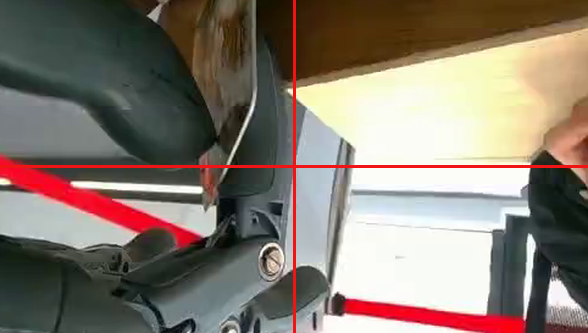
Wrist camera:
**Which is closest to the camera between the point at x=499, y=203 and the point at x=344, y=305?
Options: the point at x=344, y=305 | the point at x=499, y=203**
the point at x=344, y=305

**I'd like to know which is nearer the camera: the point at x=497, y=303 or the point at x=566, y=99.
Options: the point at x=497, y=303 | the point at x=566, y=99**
the point at x=566, y=99

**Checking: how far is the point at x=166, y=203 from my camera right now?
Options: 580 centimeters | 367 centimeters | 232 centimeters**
367 centimeters

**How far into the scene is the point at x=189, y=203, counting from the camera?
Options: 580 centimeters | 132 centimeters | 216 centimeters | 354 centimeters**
354 centimeters

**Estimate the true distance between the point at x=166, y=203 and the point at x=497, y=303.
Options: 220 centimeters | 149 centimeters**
220 centimeters

